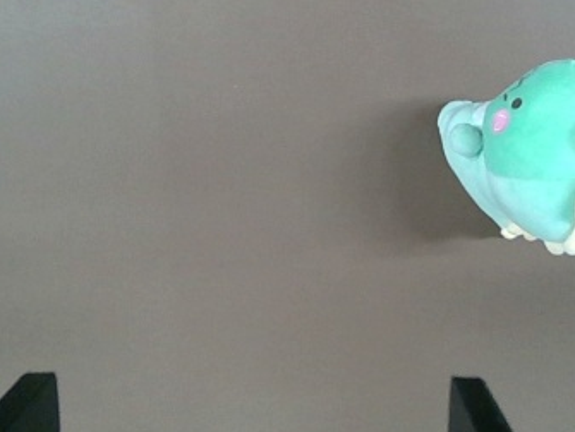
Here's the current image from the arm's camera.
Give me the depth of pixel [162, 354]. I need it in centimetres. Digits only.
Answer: 66.0
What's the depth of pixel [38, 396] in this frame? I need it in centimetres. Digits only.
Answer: 14.6
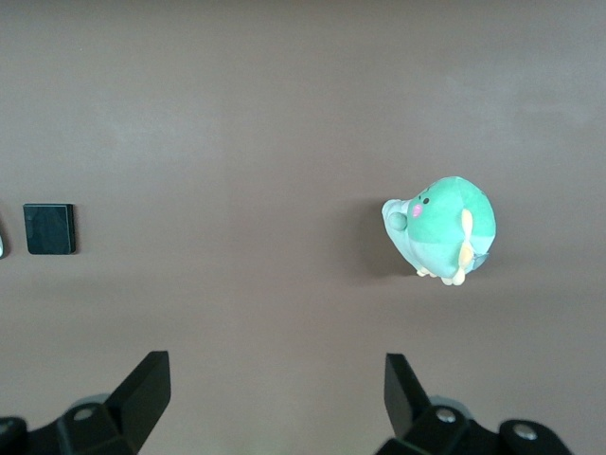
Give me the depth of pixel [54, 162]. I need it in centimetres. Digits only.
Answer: 60.0
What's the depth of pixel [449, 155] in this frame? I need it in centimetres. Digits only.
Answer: 58.8
